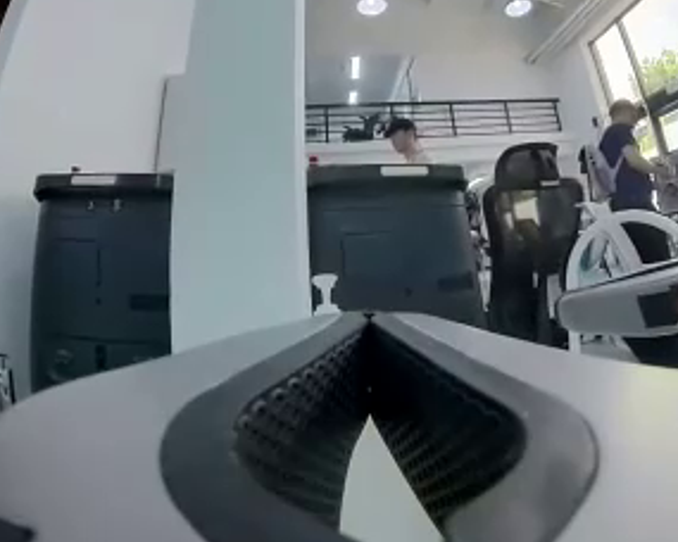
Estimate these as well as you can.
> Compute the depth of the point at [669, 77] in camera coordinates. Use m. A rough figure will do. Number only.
3.8
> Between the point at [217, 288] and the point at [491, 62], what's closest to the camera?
point at [217, 288]
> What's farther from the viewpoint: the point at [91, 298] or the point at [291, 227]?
point at [91, 298]
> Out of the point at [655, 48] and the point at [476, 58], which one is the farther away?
point at [476, 58]
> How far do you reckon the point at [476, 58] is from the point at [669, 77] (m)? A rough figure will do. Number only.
3.8
